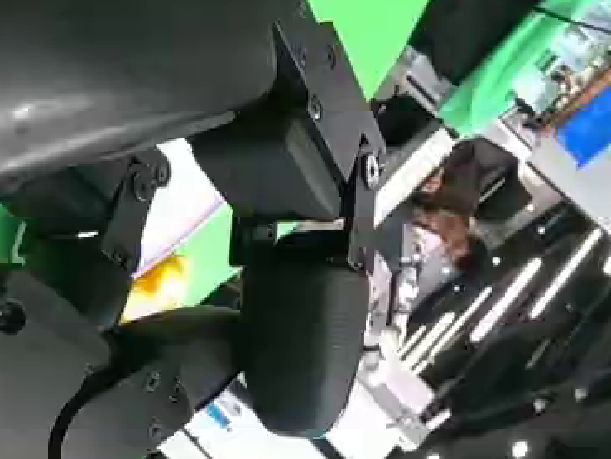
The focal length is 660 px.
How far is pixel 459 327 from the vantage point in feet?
17.780

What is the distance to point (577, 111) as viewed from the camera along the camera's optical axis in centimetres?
105.2

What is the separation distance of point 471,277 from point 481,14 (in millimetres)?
4763

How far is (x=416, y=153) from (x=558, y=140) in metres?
0.256

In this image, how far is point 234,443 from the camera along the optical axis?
11.541ft

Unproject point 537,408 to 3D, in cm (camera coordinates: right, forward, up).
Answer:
(167.6, 467.6, -130.1)

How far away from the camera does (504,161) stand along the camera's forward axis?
11.139 ft

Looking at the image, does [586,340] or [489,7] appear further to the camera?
[586,340]

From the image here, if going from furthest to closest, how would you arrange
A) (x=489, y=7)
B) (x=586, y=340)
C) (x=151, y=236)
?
1. (x=586, y=340)
2. (x=489, y=7)
3. (x=151, y=236)

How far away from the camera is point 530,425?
15.125ft

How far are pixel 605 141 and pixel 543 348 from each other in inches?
179.36

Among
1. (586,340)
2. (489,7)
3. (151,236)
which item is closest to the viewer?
(151,236)

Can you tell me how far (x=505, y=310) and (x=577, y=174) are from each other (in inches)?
164.79

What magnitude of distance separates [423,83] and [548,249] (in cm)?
467.9

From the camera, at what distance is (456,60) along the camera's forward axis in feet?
3.305

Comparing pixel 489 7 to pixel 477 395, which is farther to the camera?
pixel 477 395

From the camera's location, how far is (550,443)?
429.0 centimetres

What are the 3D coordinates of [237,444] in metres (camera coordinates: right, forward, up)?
(-0.374, 3.517, -1.191)

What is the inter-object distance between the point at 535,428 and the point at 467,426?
2.597 feet

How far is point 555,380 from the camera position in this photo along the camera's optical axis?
475.2 centimetres

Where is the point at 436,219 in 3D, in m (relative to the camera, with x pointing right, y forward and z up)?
(0.632, 3.195, 0.045)

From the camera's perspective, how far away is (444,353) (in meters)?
5.402
